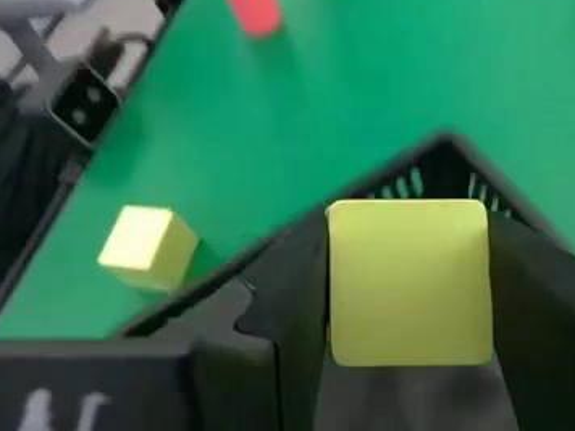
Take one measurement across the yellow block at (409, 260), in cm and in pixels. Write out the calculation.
Actual span ≈ 3.0 cm
Edge pixels: (408, 201), (412, 365)
Span in pixels = √((412 - 408)² + (365 - 201)²) = 164 px
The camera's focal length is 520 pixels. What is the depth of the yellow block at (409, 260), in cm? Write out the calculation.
Depth = focal length × actual span / span in pixels = 520 × 3.0 / 164 = 9.5 cm
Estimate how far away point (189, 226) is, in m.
0.286
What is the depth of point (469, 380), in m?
0.199
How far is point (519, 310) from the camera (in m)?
0.081
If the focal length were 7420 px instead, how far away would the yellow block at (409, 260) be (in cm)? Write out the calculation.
Depth = focal length × actual span / span in pixels = 7420 × 3.0 / 164 = 135.7 cm
